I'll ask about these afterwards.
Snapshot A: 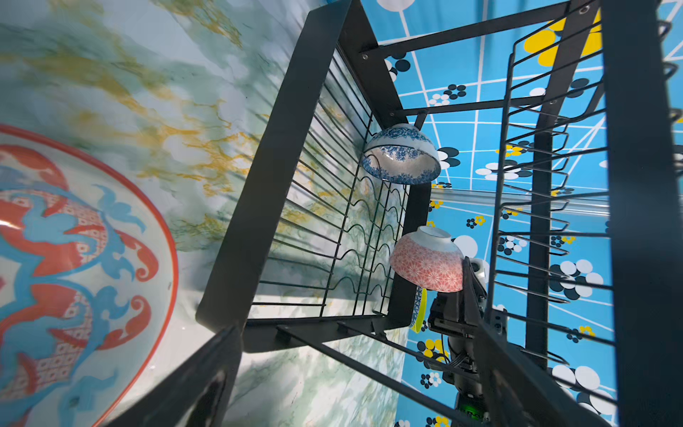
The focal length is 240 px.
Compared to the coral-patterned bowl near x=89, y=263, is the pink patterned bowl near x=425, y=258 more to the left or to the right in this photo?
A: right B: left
A

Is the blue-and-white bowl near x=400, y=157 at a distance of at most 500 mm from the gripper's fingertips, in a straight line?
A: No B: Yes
B

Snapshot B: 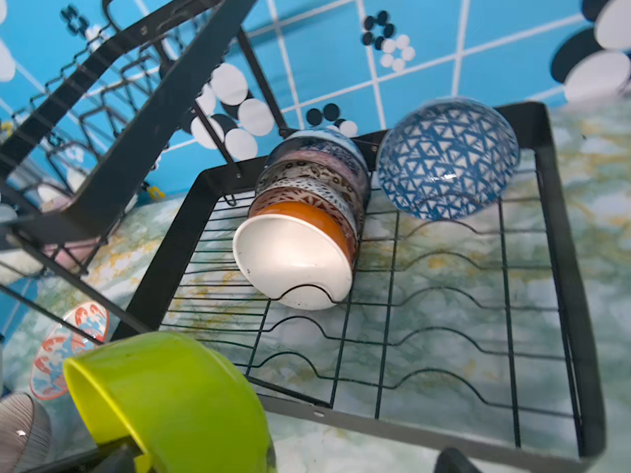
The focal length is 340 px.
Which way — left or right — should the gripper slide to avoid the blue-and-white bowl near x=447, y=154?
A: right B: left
B

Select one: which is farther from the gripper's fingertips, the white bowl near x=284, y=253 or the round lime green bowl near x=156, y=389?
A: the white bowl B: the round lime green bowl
A

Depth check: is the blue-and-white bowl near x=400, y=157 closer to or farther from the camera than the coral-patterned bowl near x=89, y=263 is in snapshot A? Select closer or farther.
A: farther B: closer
A

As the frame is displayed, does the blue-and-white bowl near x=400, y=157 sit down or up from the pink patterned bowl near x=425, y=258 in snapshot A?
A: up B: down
A

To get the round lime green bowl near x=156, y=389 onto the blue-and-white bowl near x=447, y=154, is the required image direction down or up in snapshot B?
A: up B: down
A

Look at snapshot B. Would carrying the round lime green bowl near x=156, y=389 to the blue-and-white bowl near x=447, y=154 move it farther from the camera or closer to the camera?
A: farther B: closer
A

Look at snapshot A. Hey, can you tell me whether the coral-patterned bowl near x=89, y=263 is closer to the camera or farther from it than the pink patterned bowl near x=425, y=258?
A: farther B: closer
B

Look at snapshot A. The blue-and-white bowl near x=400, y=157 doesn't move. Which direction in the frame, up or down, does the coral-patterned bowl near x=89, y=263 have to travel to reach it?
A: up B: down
A

